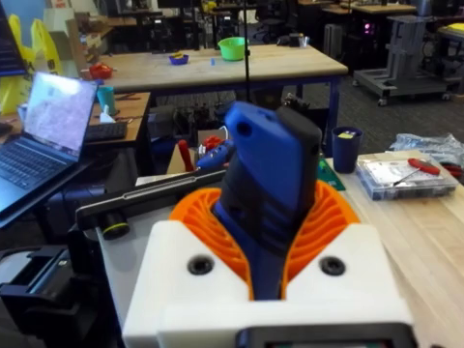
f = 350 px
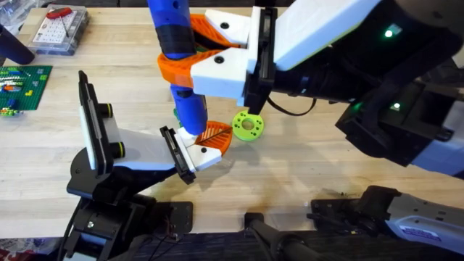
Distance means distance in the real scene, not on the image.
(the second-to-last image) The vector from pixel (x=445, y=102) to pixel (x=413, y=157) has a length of 3.22 m.
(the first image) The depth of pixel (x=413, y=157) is 0.82 m.
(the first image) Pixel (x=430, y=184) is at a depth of 0.73 m.
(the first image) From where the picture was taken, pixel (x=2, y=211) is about 0.85 m away.
